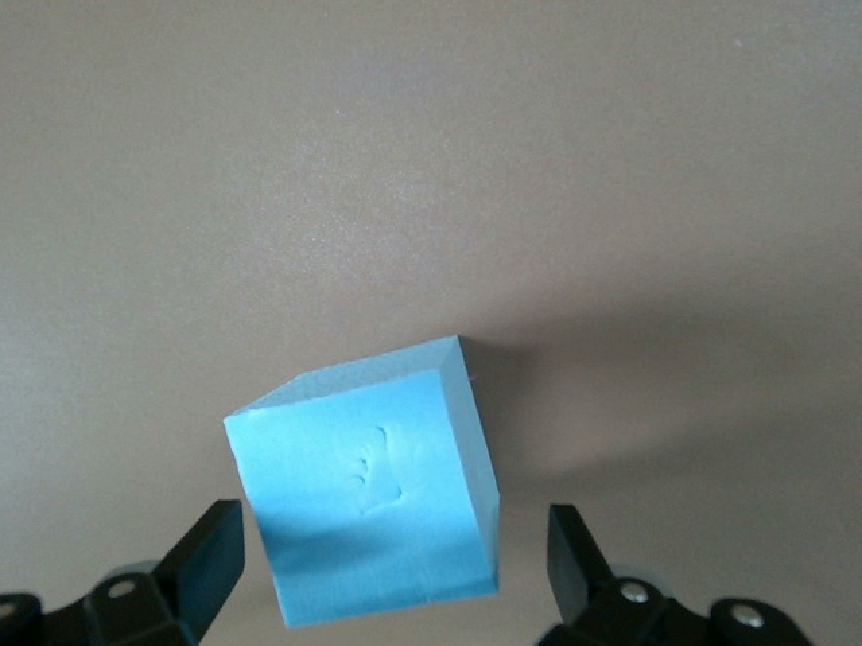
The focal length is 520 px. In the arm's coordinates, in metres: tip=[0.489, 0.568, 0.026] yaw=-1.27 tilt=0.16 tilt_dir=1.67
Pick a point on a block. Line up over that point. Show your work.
Block: pixel (371, 481)
Going straight down, the gripper lands at: (400, 514)
Offset right in the picture ≈ 0.003 m
Offset up in the picture ≈ 0.026 m
Picture right, in the arm's axes = (cos(yaw), sin(yaw)) = (cos(-1.27), sin(-1.27)) = (0.296, -0.955)
Picture up, in the arm's axes = (-sin(yaw), cos(yaw)) = (0.955, 0.296)
Move = offset right × picture right + offset up × picture up = 0.003 × (0.296, -0.955) + 0.026 × (0.955, 0.296) = (0.026, 0.005) m
New position = tip + move = (0.489, 0.568) + (0.026, 0.005) = (0.515, 0.573) m
Length of the move = √(0.026² + 0.005²) = 0.026 m
Already lined up (within 0.02 m)? 0.026 ≥ 0.02, so no
